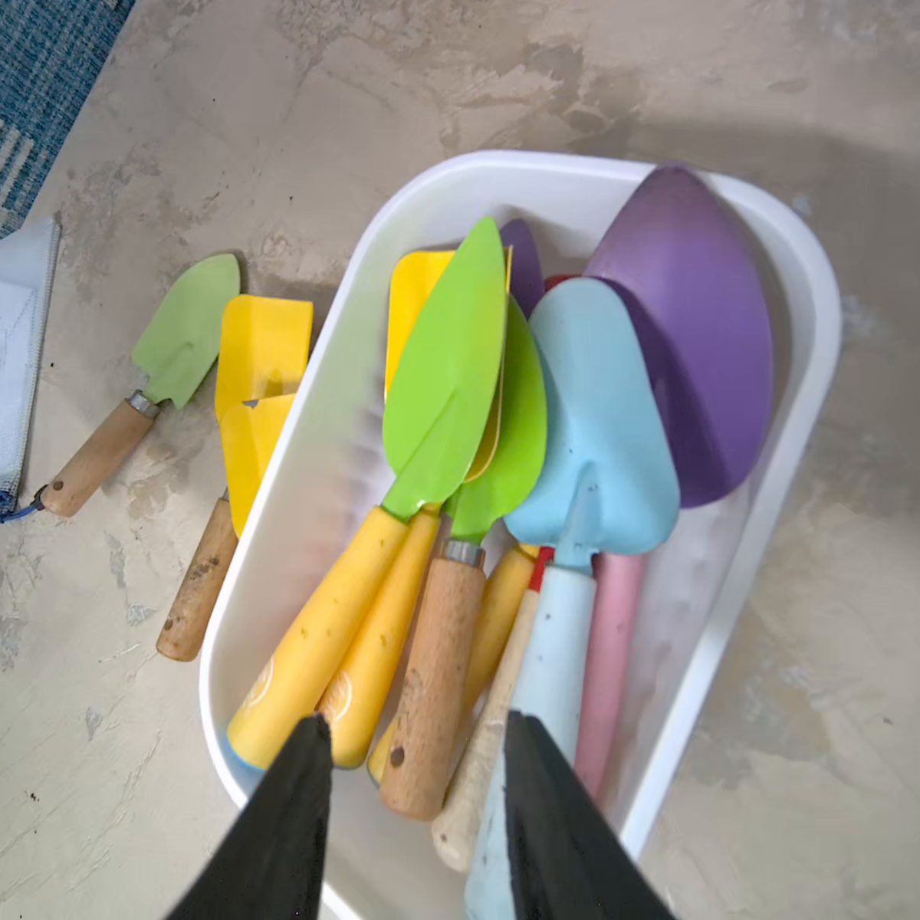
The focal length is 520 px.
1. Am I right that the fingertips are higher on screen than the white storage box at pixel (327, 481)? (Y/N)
N
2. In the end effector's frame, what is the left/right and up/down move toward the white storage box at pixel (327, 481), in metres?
left 0.039m, then down 0.024m
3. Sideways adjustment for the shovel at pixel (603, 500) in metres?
right 0.065m
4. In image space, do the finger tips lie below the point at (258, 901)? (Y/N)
N
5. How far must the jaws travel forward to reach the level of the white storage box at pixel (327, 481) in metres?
0.137m
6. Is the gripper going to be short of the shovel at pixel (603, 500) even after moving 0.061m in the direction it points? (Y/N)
Y
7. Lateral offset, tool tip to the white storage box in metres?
left 0.039m
